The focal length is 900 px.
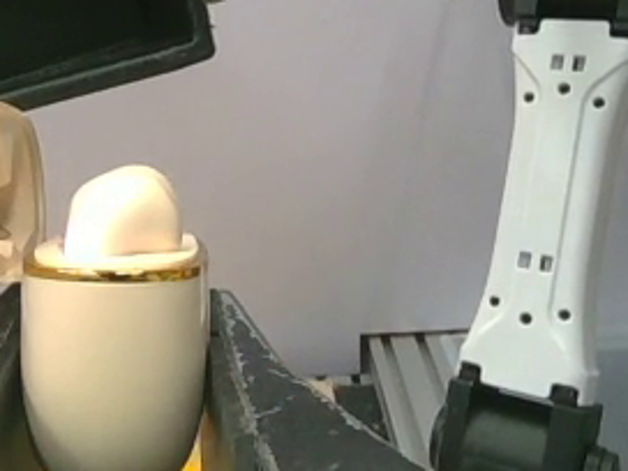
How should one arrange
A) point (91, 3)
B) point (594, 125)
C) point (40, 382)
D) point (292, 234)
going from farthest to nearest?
point (292, 234) > point (594, 125) > point (91, 3) > point (40, 382)

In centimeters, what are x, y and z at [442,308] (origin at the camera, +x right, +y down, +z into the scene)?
(10.8, 6.2, 81.5)

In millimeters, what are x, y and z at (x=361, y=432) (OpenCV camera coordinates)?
(4, 19, 93)

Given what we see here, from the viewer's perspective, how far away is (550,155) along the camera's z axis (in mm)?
482

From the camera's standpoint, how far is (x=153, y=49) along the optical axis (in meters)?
0.14

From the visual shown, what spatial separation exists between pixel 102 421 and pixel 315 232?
0.67 meters

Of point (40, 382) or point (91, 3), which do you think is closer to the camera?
point (40, 382)

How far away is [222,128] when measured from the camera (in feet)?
2.40

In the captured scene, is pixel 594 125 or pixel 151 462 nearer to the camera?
pixel 151 462

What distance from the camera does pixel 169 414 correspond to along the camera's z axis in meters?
0.11

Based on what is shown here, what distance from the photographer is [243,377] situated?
0.10 meters

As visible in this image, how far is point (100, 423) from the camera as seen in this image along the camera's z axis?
0.10m

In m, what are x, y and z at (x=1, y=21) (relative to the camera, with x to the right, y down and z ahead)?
(-0.049, -0.033, 0.134)

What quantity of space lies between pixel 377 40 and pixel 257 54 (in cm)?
9.4

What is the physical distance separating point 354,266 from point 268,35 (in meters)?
0.21

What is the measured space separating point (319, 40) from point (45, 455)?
0.63 m

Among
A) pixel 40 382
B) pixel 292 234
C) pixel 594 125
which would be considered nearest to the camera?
pixel 40 382

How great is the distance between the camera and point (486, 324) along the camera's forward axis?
49.0cm

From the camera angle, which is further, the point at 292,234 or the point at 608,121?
the point at 292,234

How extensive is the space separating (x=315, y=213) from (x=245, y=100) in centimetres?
11.5

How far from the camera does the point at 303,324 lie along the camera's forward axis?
2.660 ft

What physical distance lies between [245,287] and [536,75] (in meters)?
0.38

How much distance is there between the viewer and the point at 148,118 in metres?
0.72
